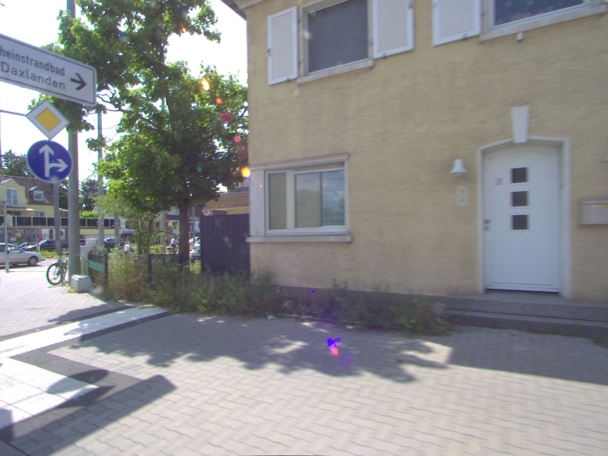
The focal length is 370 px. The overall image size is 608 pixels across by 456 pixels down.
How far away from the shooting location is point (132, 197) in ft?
33.3

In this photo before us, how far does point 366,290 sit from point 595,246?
321 cm

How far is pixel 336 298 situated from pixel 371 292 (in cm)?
91

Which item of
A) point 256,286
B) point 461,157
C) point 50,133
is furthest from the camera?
point 256,286

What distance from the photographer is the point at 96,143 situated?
9195 millimetres

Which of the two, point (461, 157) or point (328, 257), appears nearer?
point (461, 157)

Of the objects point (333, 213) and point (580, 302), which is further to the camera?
point (333, 213)

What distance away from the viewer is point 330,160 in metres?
6.93

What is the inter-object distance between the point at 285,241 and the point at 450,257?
2.99 m

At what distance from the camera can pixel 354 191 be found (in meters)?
6.75

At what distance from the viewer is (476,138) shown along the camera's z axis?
5893mm

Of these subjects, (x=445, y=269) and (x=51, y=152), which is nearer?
(x=51, y=152)

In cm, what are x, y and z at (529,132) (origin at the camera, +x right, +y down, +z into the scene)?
(324, -132, 560)

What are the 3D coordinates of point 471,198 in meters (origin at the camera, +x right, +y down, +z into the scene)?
(2.58, -0.44, 5.95)

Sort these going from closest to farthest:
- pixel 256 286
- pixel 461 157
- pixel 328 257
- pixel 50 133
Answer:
1. pixel 50 133
2. pixel 461 157
3. pixel 256 286
4. pixel 328 257

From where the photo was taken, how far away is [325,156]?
22.9 feet

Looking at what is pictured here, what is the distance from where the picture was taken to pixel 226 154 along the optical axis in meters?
10.6

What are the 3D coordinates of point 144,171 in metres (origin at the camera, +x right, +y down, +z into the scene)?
(-3.86, -1.31, 8.82)

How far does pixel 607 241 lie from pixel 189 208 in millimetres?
10217

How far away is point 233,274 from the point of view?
7713 mm

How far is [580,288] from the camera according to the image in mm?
5330

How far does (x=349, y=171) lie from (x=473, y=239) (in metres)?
2.30

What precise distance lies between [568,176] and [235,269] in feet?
19.3
